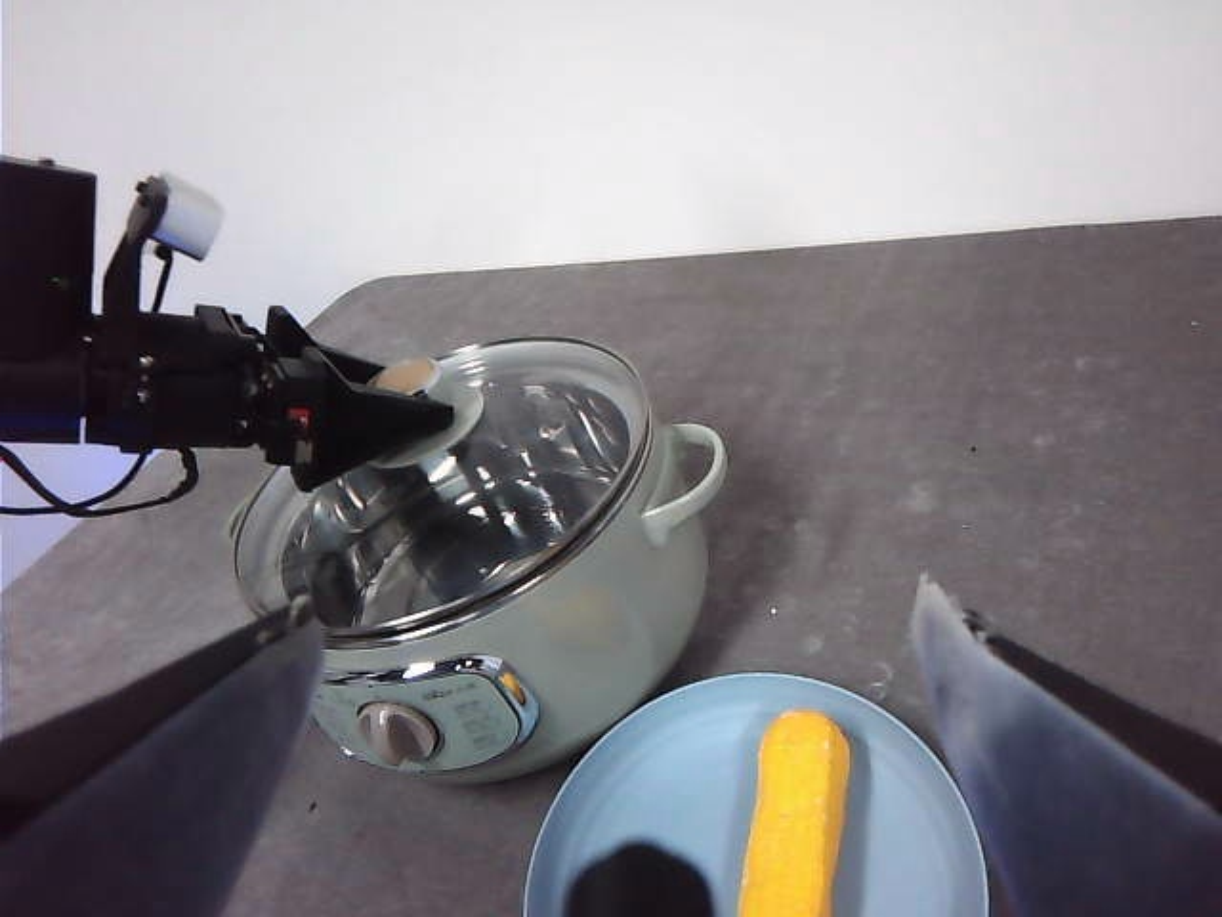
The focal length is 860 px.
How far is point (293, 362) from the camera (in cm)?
39.6
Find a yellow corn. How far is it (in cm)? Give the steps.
Location: (804, 749)
Endpoints: (754, 810), (842, 822)
Size in the image = √((842 − 754)² + (822 − 810)²) = 89 px
Actual size ≈ 3.7 cm
Depth = focal length × actual size / size in the image = 860 × 3.7 / 89 = 35.8 cm
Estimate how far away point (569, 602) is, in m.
0.40
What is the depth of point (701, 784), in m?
0.43
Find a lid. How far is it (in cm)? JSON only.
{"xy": [413, 535], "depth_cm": 53.5}
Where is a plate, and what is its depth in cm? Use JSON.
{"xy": [669, 778], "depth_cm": 43.5}
